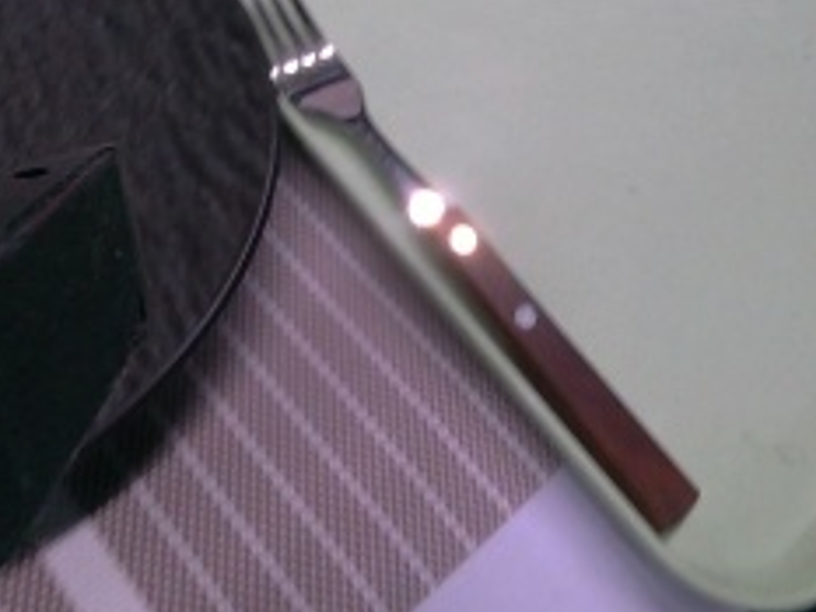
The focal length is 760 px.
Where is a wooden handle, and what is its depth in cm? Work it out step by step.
Pixel: (660, 491)
Endpoints: (433, 221), (680, 516)
Size in pixels = √((680 − 433)² + (516 − 221)²) = 385 px
Physical size ≈ 9.8 cm
Distance = focal length × physical size / size in pixels = 760 × 9.8 / 385 = 19.3 cm
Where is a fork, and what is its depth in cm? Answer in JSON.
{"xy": [313, 82], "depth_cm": 22.6}
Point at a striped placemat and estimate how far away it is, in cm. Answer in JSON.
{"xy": [334, 452], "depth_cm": 18.3}
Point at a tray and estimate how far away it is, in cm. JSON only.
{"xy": [656, 19], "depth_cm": 27.1}
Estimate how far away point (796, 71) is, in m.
0.272
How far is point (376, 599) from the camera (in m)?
0.169
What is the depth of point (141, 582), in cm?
16.2
